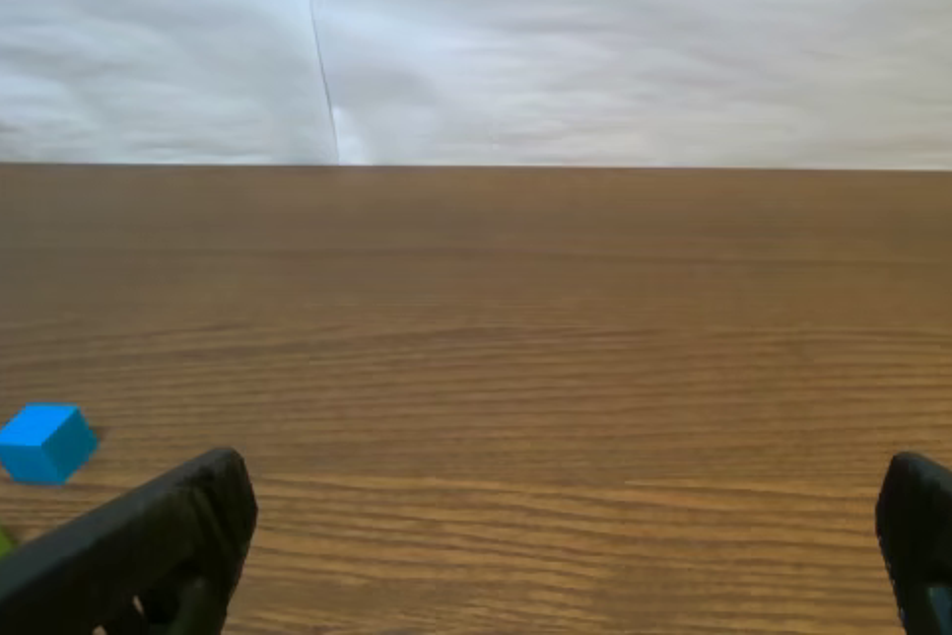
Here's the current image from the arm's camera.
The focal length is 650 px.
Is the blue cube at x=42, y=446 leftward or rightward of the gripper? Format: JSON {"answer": "left"}
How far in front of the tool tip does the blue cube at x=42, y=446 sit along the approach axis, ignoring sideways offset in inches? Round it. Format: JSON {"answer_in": 6}
